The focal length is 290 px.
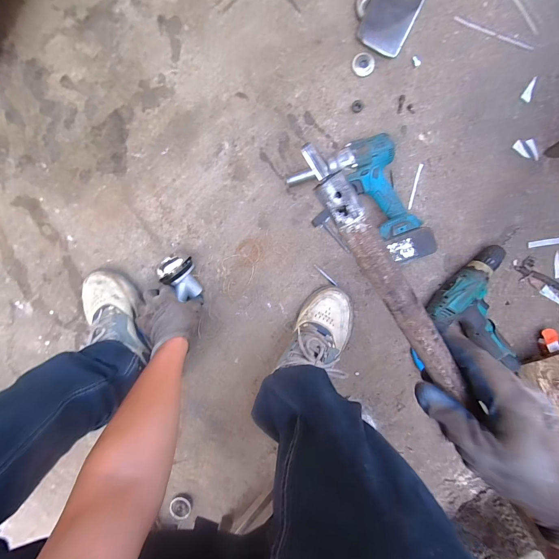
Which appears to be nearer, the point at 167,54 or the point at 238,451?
the point at 167,54

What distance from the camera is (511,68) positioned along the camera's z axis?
575 mm

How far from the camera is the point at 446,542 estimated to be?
14.7cm

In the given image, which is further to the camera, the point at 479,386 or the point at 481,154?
the point at 481,154

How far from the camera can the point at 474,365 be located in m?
0.24

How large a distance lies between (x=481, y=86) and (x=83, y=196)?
32.46 inches

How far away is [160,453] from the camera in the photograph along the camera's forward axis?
33.6 cm

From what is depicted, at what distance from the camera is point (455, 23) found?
1.863ft

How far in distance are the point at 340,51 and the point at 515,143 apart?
39.3 cm

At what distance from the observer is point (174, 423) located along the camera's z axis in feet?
1.24

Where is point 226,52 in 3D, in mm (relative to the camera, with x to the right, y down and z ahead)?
(-102, -436, 557)

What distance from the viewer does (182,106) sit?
22.36 inches

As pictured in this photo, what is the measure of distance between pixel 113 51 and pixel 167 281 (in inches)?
17.44

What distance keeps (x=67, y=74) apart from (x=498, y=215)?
2.867 feet

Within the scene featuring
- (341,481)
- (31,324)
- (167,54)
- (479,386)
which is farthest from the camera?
(31,324)

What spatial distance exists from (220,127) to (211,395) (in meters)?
0.55

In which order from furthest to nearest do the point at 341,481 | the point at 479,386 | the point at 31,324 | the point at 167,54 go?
the point at 31,324 > the point at 167,54 > the point at 479,386 > the point at 341,481

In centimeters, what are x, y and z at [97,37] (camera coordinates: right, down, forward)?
(-33.8, -45.1, 54.1)

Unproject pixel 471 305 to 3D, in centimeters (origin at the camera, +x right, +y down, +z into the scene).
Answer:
(35.5, 4.9, 54.0)

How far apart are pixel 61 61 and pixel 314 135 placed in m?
0.49

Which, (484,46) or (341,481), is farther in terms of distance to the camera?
(484,46)

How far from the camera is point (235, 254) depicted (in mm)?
600

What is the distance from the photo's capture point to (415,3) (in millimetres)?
555
